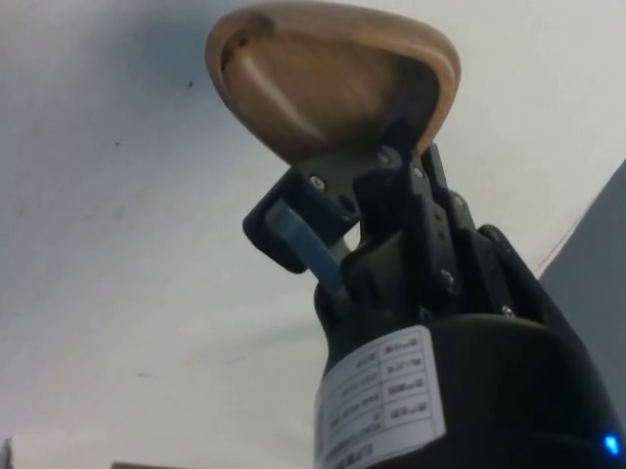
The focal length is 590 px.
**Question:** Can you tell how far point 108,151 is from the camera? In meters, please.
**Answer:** Its depth is about 0.312 m.

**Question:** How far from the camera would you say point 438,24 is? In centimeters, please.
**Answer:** Point 438,24 sits about 34.2 cm away.

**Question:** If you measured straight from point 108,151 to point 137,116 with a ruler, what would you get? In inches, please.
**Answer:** 1.0 in or so.

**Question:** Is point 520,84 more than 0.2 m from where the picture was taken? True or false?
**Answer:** true

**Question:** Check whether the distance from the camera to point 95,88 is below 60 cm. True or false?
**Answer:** true

